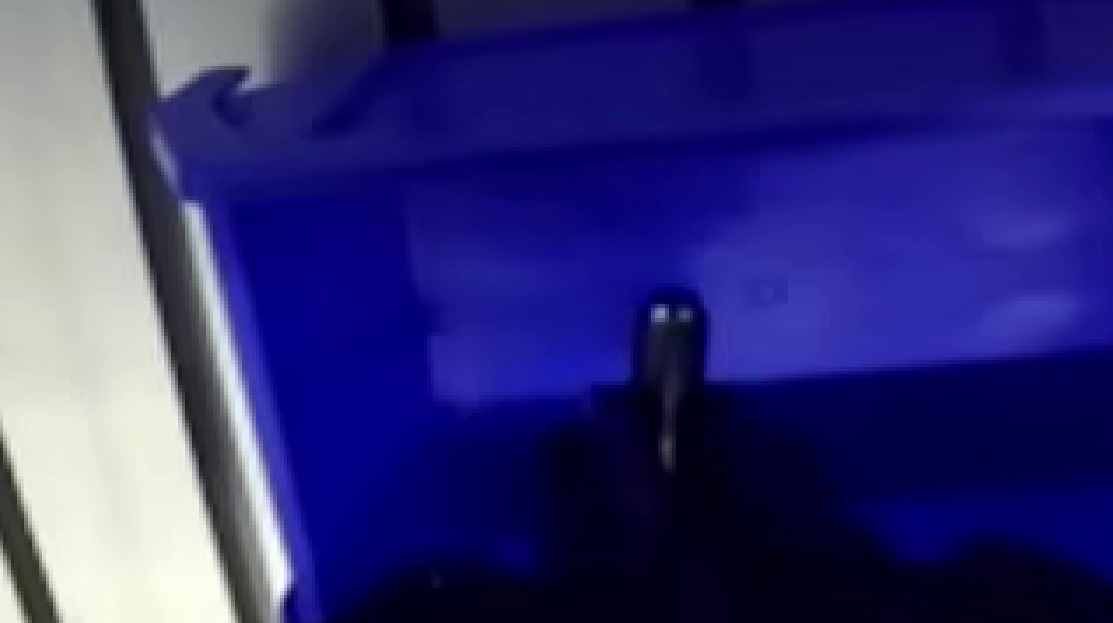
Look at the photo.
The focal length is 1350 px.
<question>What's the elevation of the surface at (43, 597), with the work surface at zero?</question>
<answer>It's 0.0 cm up.</answer>
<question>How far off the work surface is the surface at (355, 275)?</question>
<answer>Its height is 1.7 cm.</answer>
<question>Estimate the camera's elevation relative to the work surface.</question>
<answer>The camera is at 21.6 cm.</answer>
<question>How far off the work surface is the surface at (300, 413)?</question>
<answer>Its height is 3.6 cm.</answer>
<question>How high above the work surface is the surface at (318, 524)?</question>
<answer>Its height is 3.5 cm.</answer>
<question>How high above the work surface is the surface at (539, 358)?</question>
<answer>It's 0.0 cm up.</answer>
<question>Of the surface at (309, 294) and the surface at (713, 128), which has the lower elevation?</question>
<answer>It's the surface at (309, 294).</answer>
